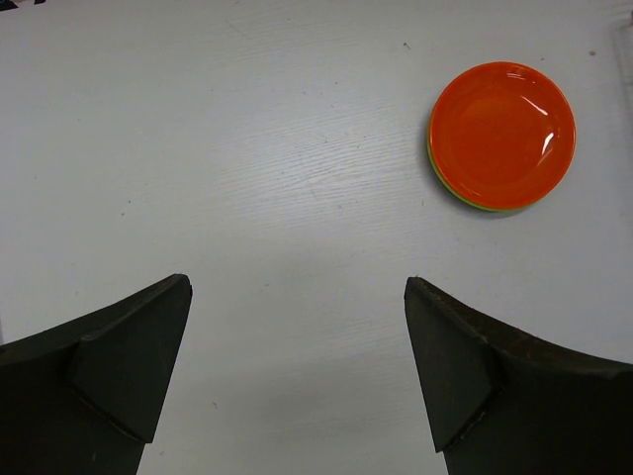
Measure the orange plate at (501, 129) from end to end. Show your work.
True size ≈ 15.3 cm
Edges: (449, 187), (553, 84)
Apparent size = sqrt((553 - 449)^2 + (187 - 84)^2) = 146 px
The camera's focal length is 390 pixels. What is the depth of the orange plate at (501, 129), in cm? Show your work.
Distance from the camera = focal length * true size / apparent size = 390 * 15.3 / 146 = 40.9 cm
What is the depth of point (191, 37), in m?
0.435
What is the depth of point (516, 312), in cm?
41.8
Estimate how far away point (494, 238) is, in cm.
42.1
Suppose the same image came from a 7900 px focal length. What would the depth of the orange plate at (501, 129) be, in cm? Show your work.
Distance from the camera = focal length * true size / apparent size = 7900 * 15.3 / 146 = 827.9 cm
